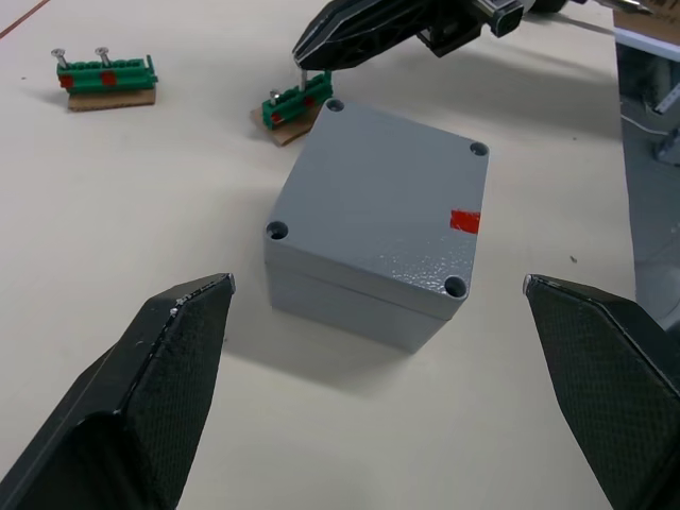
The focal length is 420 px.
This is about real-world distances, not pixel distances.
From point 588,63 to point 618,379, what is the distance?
345mm

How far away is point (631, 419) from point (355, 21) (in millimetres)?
192

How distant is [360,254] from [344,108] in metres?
0.069

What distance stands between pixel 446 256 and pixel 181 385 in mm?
101

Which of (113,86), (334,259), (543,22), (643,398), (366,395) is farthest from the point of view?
(543,22)

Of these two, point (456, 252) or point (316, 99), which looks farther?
point (316, 99)

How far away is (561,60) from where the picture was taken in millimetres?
324

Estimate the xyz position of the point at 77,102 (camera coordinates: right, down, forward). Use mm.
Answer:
(-144, -82, 225)

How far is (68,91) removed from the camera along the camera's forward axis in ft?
0.729

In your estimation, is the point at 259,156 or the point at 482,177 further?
the point at 259,156

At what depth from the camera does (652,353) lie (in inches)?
2.47

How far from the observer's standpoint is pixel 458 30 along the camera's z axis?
208 millimetres

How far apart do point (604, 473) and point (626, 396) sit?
0.016 meters

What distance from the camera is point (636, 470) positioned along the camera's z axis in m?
0.063

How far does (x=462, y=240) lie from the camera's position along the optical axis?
5.87 inches

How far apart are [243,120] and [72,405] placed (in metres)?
0.220

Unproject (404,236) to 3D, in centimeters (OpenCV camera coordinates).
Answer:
(2.2, -0.6, 14.8)

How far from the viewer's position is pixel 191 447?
7.4 centimetres

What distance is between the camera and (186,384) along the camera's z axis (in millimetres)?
72

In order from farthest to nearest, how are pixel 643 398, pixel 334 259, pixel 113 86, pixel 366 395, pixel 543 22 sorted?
pixel 543 22, pixel 113 86, pixel 366 395, pixel 334 259, pixel 643 398

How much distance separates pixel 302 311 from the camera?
17.9 cm

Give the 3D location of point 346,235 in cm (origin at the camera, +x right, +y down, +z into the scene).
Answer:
(0.2, -0.6, 14.5)

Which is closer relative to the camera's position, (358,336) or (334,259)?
(334,259)
